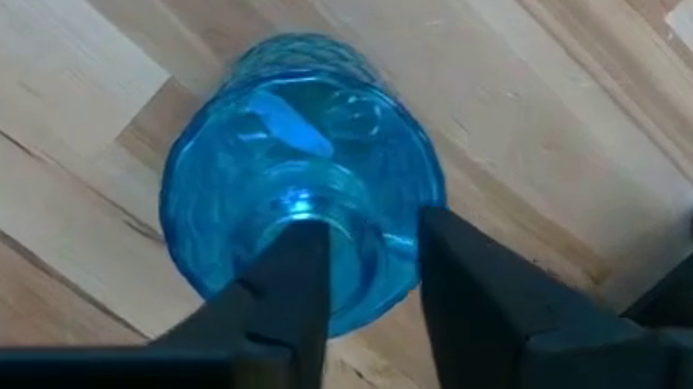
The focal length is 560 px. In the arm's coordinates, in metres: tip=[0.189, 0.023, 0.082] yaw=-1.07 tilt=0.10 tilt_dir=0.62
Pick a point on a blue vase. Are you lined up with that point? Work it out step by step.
Blue vase: pixel (277, 146)
Spot straight below the gripper: (375, 223)
Offset right in the image ≈ -0.020 m
Offset up in the image ≈ 0.013 m
Image right, in the arm's axes = (cos(yaw), sin(yaw)) = (cos(-1.07), sin(-1.07)) = (0.480, -0.877)
Image up, in the arm's axes = (-sin(yaw), cos(yaw)) = (0.877, 0.480)
Move = offset right · image right + offset up · image up = -0.020 · (0.480, -0.877) + 0.013 · (0.877, 0.480) = (0.002, 0.024) m
Goal = tip + move = (0.189, 0.023) + (0.002, 0.024) = (0.191, 0.047) m
Length of the move = √(0.002² + 0.024²) = 0.024 m
Lined up (within 0.02 m)? 0.024 ≥ 0.02, so no
